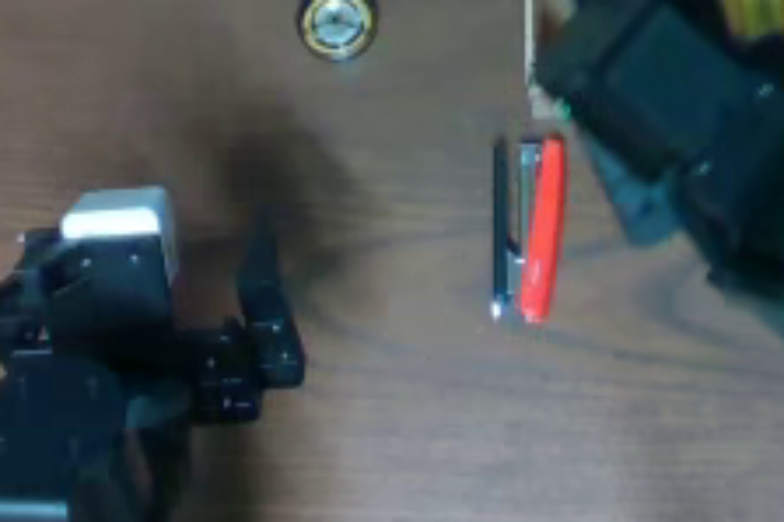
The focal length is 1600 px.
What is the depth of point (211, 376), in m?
0.72
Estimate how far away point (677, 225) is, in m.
0.69
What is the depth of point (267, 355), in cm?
74.7
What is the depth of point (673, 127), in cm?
54.9
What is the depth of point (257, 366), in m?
0.75
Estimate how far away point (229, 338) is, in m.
0.71
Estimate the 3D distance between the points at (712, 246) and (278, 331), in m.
0.25
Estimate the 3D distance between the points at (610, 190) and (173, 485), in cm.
22.5
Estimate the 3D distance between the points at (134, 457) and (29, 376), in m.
0.05
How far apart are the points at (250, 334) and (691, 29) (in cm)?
30.1
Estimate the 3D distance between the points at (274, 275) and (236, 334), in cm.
3.3
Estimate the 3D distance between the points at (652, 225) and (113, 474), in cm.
23.9
